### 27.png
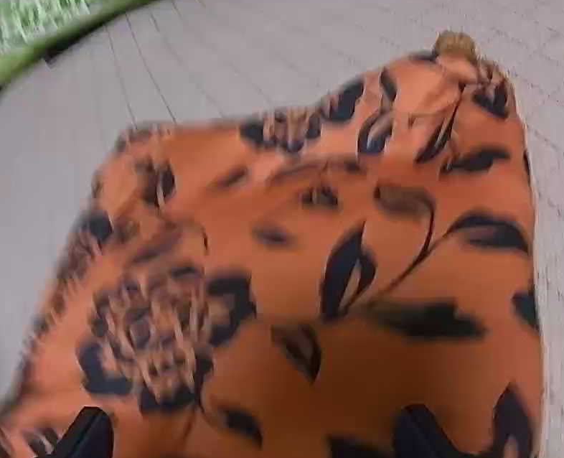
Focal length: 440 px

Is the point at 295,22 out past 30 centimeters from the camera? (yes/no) Yes.
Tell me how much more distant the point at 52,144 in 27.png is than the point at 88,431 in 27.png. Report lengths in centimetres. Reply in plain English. Roughly 36.2 centimeters.
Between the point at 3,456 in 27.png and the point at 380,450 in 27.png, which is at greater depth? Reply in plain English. Farther: the point at 3,456 in 27.png
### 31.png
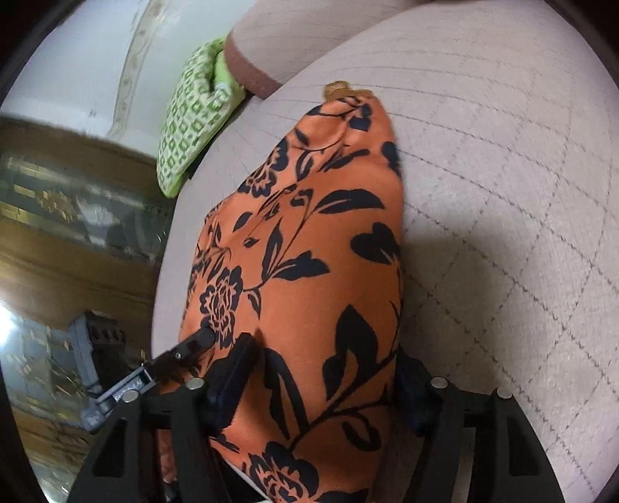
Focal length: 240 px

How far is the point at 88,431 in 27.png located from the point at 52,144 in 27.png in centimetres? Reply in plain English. Roughly 44.5 centimeters.
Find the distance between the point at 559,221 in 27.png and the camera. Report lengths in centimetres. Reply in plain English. Roughly 17.3 centimeters.
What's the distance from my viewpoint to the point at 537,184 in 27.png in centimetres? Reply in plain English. About 18.9 centimeters from the camera.
